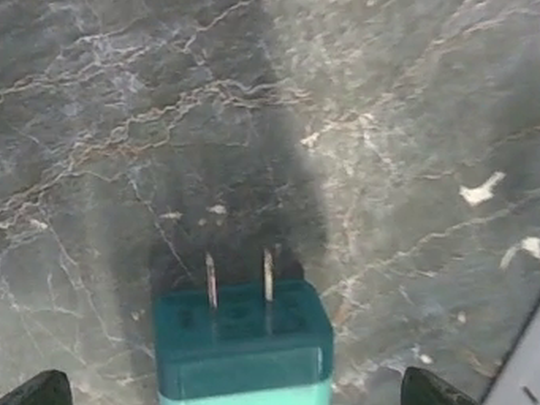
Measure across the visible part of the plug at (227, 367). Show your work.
Actual size ≈ 4.0 cm
Endpoints: (156, 374), (333, 359)
Size in the image = sqrt((333 - 156)^2 + (374 - 359)^2) = 178 px
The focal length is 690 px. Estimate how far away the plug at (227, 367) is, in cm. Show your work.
Depth = focal length * actual size / size in the image = 690 * 4.0 / 178 = 15.5 cm
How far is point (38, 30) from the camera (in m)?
0.13
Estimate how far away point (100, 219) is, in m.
0.16
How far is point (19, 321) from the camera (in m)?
0.17
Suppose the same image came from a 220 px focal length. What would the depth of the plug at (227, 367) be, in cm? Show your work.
Depth = focal length * actual size / size in the image = 220 * 4.0 / 178 = 4.9 cm
